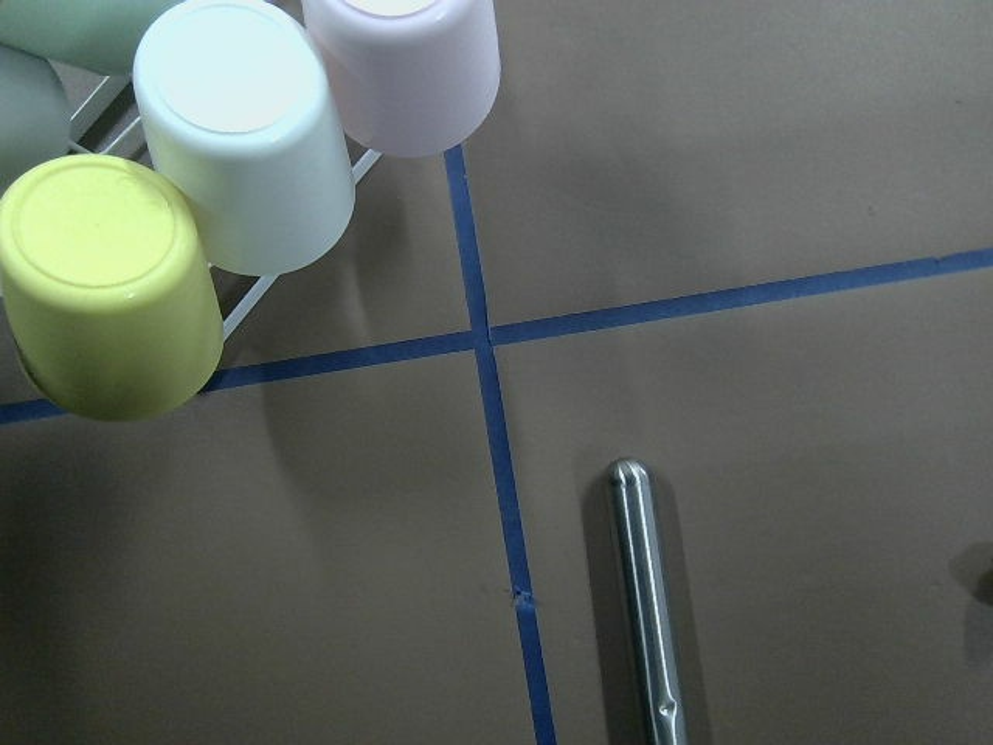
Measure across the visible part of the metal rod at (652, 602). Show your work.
Physical span ≈ 1.9 cm
Endpoints: (628, 606), (667, 600)
Apparent span = √((667 − 628)² + (606 − 600)²) = 39 px
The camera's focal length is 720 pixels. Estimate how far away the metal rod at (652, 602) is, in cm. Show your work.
Distance = focal length × physical span ÷ apparent span = 720 × 1.9 ÷ 39 = 35.1 cm
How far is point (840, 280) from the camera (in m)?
0.364
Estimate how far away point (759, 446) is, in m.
0.364
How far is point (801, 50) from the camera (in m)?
0.366
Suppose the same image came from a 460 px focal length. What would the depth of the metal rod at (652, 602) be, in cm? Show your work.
Distance = focal length × physical span ÷ apparent span = 460 × 1.9 ÷ 39 = 22.4 cm
